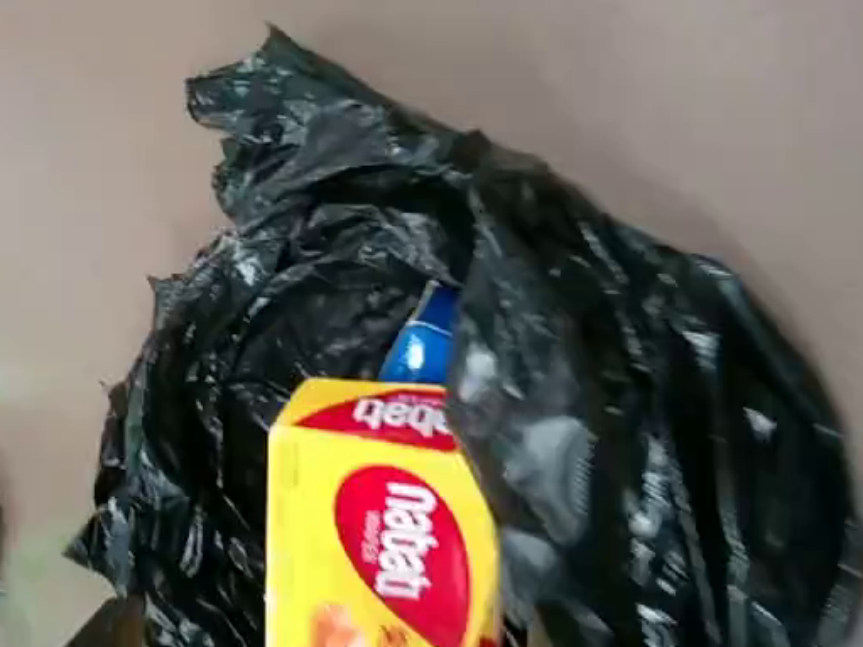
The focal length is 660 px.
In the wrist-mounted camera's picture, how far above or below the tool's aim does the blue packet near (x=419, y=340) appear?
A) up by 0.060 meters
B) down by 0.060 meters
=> A)
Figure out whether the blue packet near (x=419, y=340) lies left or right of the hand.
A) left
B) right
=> B)
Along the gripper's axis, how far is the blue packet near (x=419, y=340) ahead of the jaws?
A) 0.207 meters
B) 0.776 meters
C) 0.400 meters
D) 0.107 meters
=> D)
